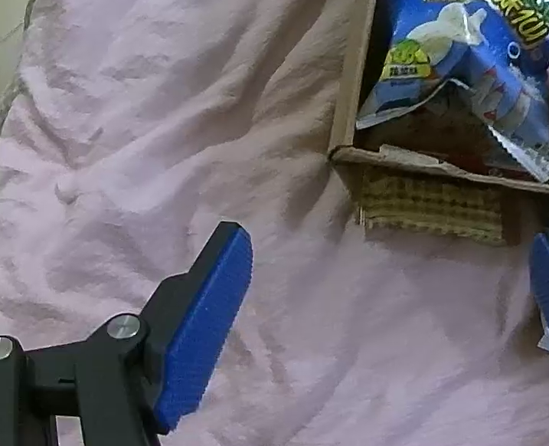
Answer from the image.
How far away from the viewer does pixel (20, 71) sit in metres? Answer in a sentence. Pixel (20, 71) has a depth from the camera of 0.270 m.
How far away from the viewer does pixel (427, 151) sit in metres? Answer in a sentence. Pixel (427, 151) has a depth from the camera of 0.192 m.
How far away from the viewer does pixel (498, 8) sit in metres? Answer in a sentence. Pixel (498, 8) has a depth from the camera of 0.168 m.
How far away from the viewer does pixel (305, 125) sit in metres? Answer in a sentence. Pixel (305, 125) has a depth from the camera of 0.263 m.
